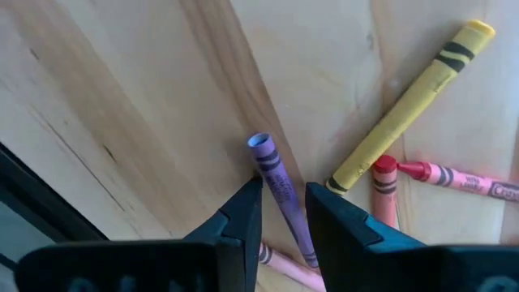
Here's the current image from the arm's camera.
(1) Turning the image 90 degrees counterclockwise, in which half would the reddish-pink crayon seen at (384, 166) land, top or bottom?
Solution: top
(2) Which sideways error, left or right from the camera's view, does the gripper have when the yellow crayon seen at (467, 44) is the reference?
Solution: left
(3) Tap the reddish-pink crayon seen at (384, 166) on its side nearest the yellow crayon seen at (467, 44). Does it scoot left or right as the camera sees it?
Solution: left
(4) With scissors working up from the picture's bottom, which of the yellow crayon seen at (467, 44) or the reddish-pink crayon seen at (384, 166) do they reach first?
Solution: the reddish-pink crayon
